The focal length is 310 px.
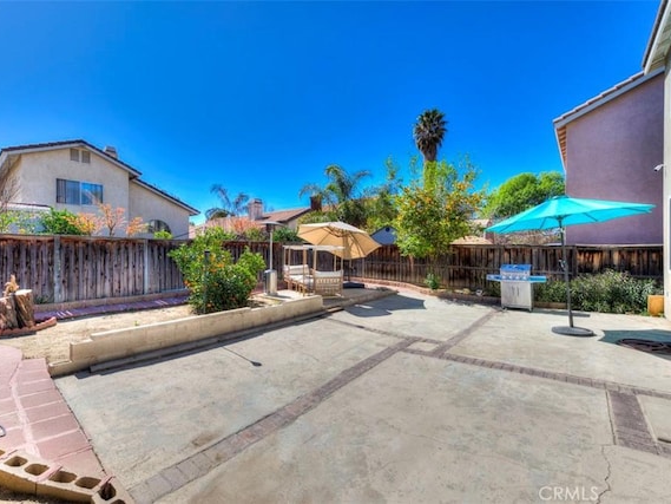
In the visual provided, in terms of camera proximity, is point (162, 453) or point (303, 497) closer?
point (303, 497)

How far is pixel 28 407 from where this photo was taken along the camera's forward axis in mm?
3236

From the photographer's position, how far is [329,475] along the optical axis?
244 centimetres

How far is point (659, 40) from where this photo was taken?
22.5 ft

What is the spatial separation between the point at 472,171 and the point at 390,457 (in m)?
12.4

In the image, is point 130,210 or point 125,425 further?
point 130,210

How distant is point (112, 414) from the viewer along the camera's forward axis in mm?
3271

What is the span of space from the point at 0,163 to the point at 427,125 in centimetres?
2726

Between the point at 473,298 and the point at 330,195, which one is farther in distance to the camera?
the point at 330,195

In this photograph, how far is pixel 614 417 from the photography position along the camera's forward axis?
130 inches

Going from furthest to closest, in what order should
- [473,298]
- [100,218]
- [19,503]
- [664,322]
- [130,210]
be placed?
[130,210]
[100,218]
[473,298]
[664,322]
[19,503]

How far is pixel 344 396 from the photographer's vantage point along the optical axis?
380 cm

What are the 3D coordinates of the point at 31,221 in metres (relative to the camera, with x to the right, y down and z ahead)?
(-12.33, -1.26, 12.24)

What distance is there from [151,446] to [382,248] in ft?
43.2

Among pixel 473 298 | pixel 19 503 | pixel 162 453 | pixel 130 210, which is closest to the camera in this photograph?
pixel 19 503

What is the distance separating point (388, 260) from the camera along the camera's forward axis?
14.9 meters

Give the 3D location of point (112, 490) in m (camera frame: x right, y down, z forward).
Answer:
(-1.59, 1.70, 2.16)

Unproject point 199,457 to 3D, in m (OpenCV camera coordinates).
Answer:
(-1.17, 1.77, 2.63)

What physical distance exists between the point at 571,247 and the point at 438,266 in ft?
14.3

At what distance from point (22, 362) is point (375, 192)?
19.2m

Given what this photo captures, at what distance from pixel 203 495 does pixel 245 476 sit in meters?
0.32

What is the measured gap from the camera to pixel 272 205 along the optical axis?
38.3m

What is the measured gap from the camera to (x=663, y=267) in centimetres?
839
